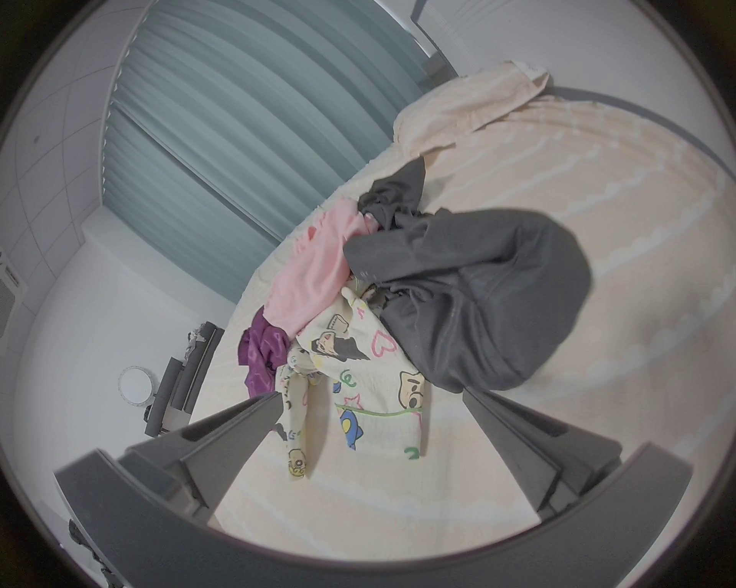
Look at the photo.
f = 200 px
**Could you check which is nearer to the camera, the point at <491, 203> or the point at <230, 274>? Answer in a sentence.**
Of the point at <491, 203> and the point at <230, 274>, nearest the camera position is the point at <491, 203>.

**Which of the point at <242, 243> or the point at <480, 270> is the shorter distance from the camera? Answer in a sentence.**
Of the point at <242, 243> and the point at <480, 270>, the one in front from the camera's view is the point at <480, 270>.

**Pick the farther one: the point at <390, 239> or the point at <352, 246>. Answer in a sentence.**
Between the point at <390, 239> and the point at <352, 246>, the one lying at greater depth is the point at <352, 246>.

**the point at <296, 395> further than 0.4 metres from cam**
Nope.

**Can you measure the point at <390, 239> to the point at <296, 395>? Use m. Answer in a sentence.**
In the real scene, the point at <390, 239> and the point at <296, 395> are separated by 0.210 metres, point to point.

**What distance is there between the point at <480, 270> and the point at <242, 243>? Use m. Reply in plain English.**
Straight-line distance, the point at <480, 270> to the point at <242, 243>: 2.148 metres.

